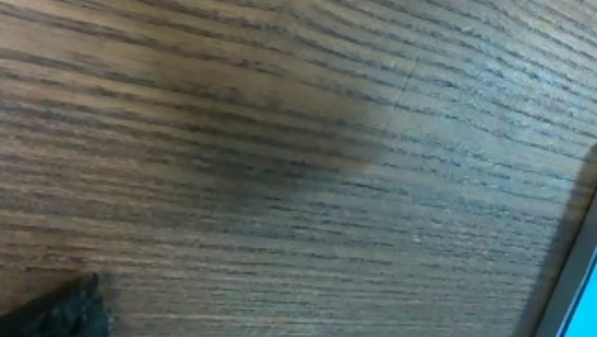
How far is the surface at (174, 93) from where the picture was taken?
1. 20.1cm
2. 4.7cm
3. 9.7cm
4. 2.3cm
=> 3. 9.7cm
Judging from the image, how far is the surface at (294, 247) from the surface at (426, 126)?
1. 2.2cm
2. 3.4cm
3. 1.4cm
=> 2. 3.4cm
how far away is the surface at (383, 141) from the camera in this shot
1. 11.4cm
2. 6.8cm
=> 1. 11.4cm
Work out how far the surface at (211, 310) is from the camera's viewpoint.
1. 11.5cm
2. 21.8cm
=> 1. 11.5cm
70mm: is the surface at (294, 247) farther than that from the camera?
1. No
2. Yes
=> 2. Yes
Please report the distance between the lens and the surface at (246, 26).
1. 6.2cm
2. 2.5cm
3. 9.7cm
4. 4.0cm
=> 3. 9.7cm
